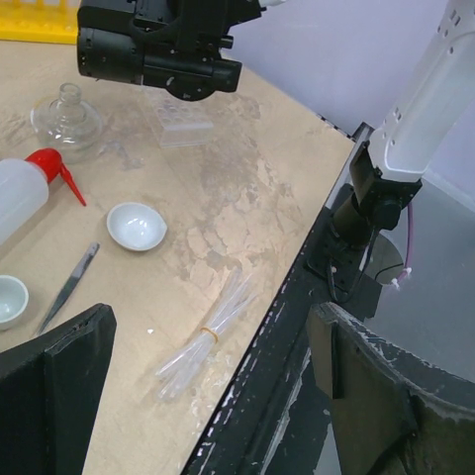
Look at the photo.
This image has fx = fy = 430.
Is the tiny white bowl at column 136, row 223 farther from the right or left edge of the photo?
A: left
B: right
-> B
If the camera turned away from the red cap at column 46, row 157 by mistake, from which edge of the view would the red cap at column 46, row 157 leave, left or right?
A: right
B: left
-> B
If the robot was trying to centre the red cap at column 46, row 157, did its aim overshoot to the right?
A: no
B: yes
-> B
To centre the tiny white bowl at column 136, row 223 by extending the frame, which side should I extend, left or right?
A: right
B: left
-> B
